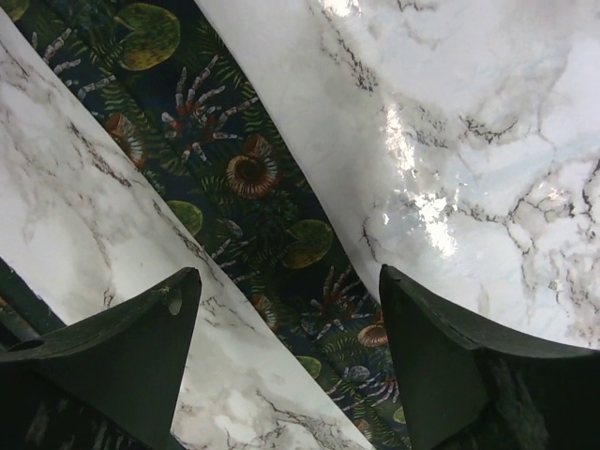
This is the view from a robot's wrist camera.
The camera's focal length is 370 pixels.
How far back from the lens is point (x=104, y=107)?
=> 5.2 inches
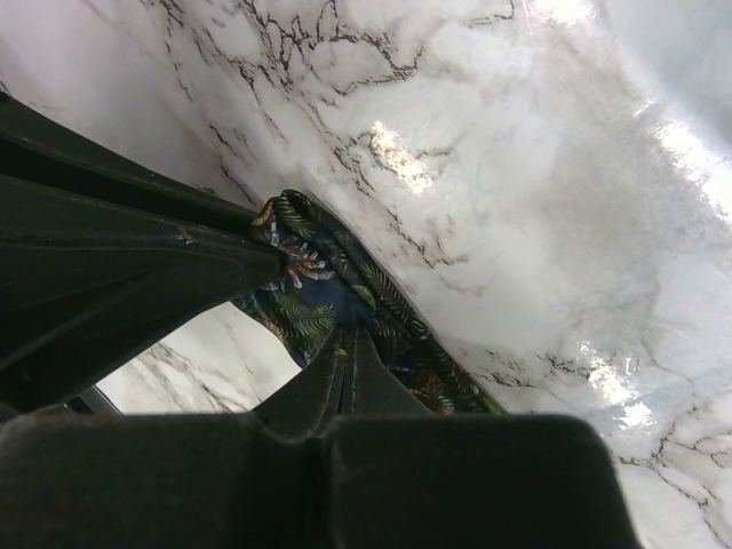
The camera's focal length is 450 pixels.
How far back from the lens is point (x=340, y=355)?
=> 4.5 inches
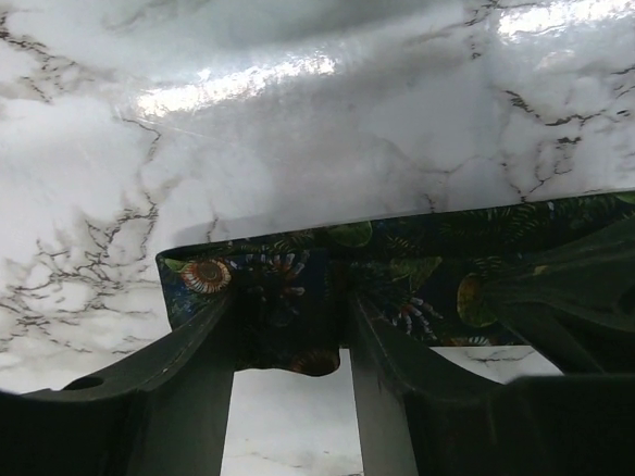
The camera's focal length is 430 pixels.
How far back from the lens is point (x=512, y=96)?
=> 5.4 inches
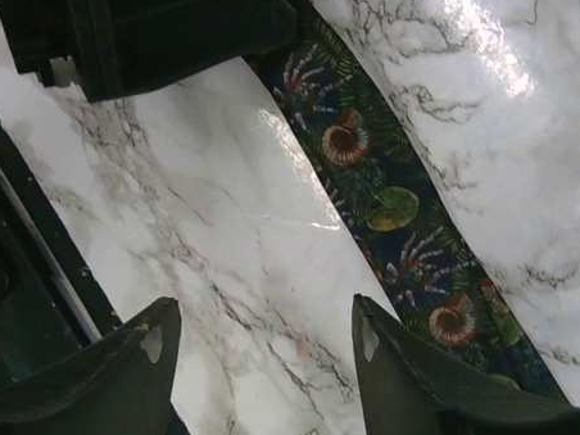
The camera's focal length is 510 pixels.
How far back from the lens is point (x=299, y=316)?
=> 9.7 inches
